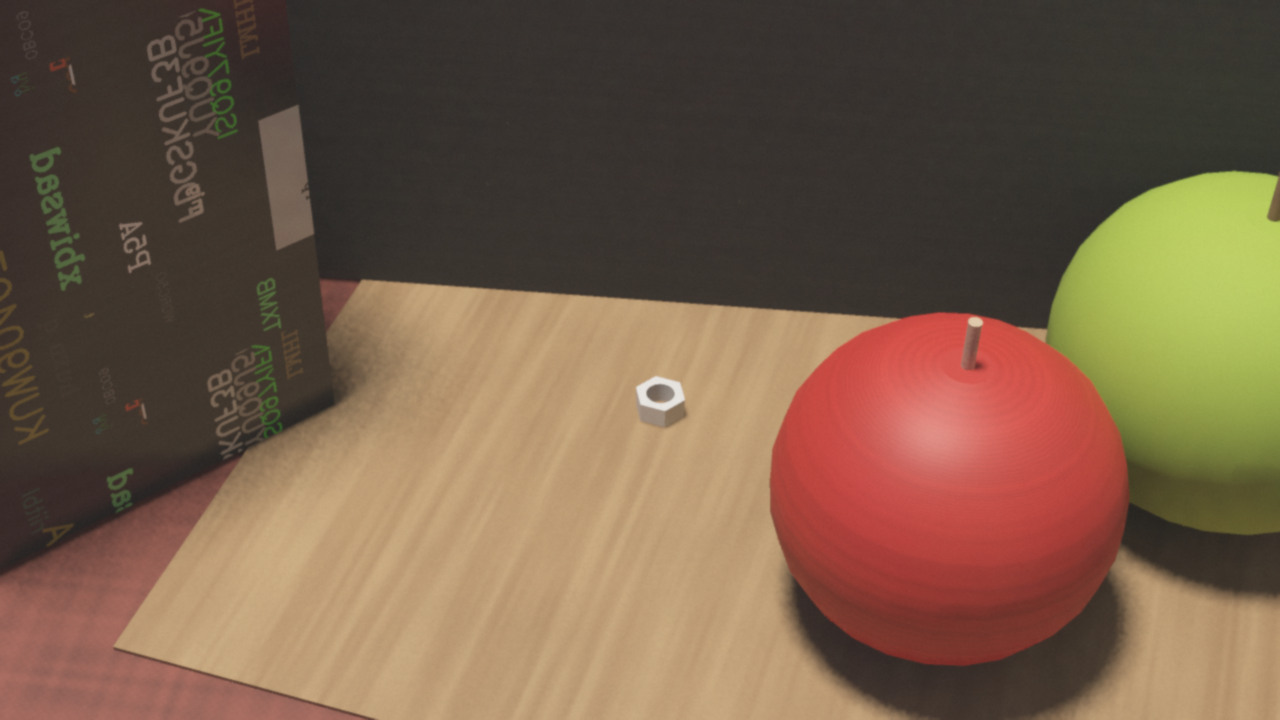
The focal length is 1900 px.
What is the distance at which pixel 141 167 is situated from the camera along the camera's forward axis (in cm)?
34.6

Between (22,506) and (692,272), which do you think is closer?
(22,506)

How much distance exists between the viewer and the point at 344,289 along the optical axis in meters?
0.445

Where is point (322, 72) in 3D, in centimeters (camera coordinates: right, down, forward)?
(-6.8, -6.2, 40.9)

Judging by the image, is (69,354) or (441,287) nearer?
(69,354)

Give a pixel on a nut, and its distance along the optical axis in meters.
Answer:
[660,393], 0.416 meters

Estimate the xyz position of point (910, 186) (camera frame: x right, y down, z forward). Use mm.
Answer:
(59, -38, 414)

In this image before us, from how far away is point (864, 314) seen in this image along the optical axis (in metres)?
0.439

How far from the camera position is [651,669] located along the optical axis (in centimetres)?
36.1

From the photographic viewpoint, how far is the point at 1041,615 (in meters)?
0.334

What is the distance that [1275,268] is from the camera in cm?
35.0

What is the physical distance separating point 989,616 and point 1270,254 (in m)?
0.088

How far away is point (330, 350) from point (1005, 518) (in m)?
0.170

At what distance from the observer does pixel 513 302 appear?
44.1 cm

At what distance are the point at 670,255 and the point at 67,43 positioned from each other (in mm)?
155

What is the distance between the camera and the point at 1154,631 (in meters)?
0.370

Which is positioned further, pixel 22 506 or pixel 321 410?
pixel 321 410

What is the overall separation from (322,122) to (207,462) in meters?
0.079
